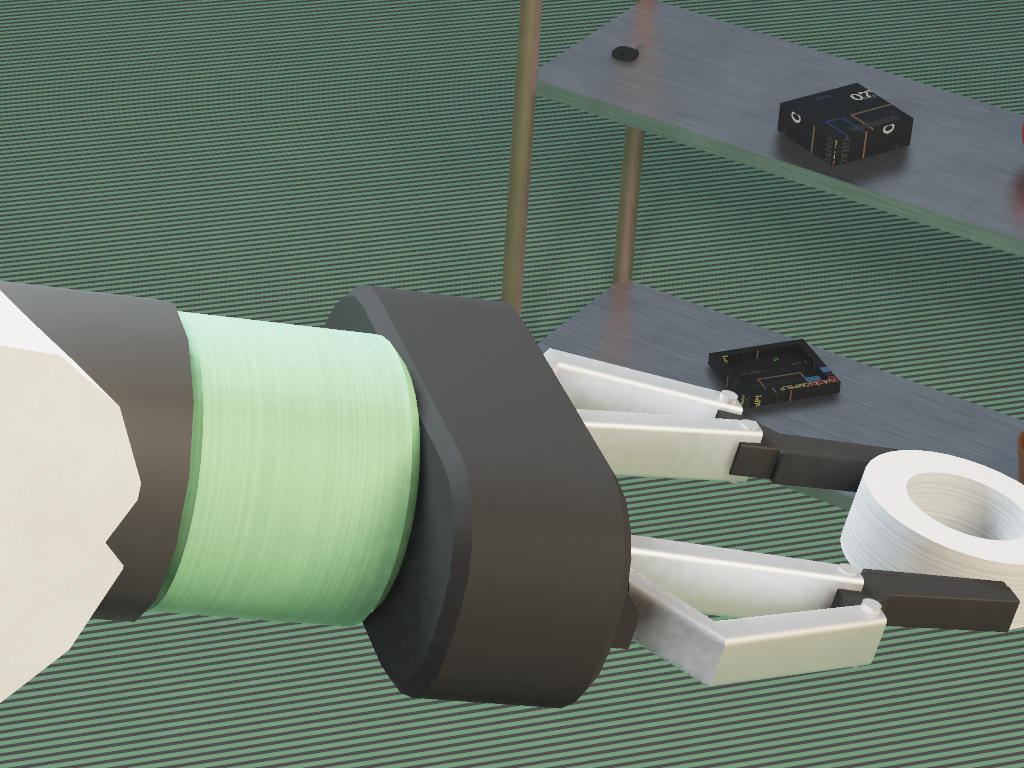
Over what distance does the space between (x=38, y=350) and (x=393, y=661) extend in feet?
0.38

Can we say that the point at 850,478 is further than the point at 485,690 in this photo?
Yes

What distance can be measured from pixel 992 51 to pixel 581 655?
2.93 m

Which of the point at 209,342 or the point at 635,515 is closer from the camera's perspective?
the point at 209,342

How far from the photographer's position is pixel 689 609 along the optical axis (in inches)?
27.66

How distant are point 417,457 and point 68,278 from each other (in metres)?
2.33

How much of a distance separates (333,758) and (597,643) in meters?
1.73

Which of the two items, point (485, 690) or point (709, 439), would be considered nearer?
point (485, 690)

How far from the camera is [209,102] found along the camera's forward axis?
10.896 feet

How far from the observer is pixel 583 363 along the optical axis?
80.2cm

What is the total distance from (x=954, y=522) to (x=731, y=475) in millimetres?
59

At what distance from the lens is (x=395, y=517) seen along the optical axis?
27.42 inches

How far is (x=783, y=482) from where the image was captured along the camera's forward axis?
797 millimetres

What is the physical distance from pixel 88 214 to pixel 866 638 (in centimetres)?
243.9

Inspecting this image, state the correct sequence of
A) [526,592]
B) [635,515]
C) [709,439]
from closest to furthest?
[526,592] < [709,439] < [635,515]

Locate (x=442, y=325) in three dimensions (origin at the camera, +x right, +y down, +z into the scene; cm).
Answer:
(-1.6, -1.4, 74.3)

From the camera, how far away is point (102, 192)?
10.303 feet

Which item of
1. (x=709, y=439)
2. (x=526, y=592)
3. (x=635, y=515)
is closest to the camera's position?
(x=526, y=592)

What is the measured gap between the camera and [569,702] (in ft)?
2.31

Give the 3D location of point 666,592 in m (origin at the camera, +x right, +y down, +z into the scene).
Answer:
(0.035, 0.047, 0.707)

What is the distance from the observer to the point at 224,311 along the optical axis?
295.7cm

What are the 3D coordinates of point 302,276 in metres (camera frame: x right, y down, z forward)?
(-0.200, -0.103, 3.022)

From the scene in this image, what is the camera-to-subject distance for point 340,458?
27.20 inches
